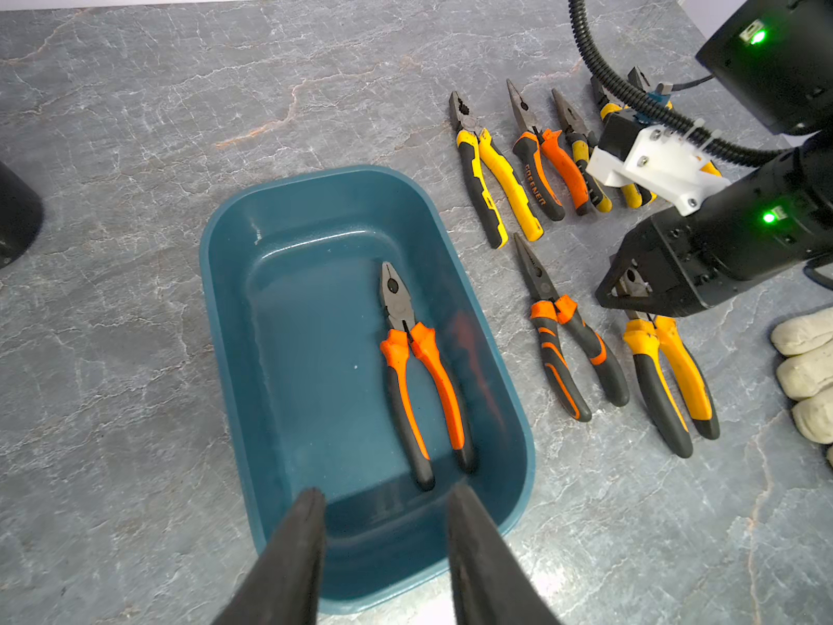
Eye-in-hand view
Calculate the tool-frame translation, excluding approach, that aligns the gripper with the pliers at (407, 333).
Shift 0.023 meters to the right and 0.055 meters down.
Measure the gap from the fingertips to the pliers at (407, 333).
0.189 meters away.
